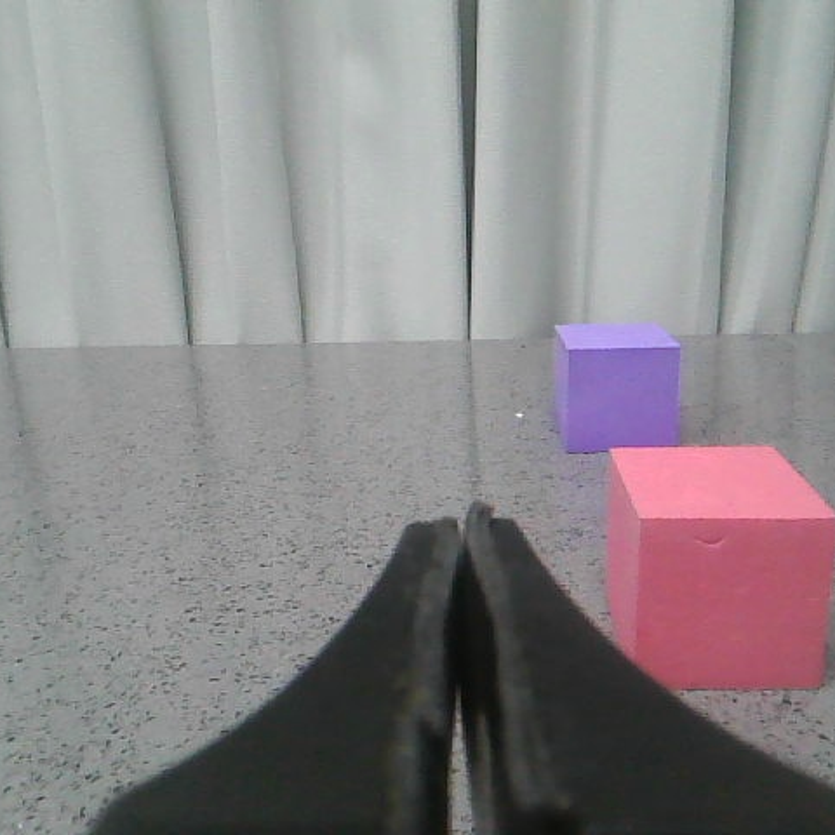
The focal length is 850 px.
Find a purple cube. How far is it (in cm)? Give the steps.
Position in the image: (614, 369)
Opposite edges: (557, 387), (677, 387)
Apparent size = 677 - 557 = 120 px
Actual size ≈ 6.5 cm
Depth = focal length × actual size / apparent size = 850 × 6.5 / 120 = 46.0 cm
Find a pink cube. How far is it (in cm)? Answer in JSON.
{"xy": [722, 538], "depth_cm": 26.1}
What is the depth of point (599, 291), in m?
0.73
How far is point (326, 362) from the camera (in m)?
0.68
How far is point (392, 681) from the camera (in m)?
0.08
